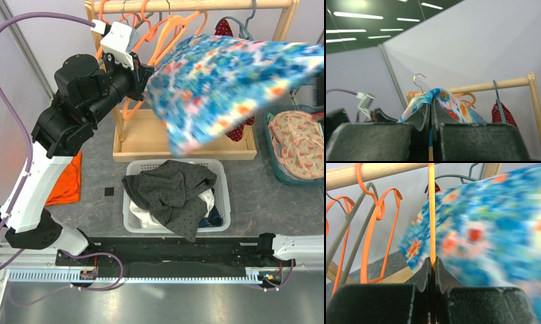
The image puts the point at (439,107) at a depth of 4.2 in.
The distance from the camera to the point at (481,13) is 24.4 in.
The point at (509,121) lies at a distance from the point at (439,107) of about 20.9 in.
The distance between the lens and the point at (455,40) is 28.7 in.
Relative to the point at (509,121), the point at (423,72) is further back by 15.9 in.
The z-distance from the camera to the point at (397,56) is 39.3 in.
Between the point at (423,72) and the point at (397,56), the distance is 9.8 in.
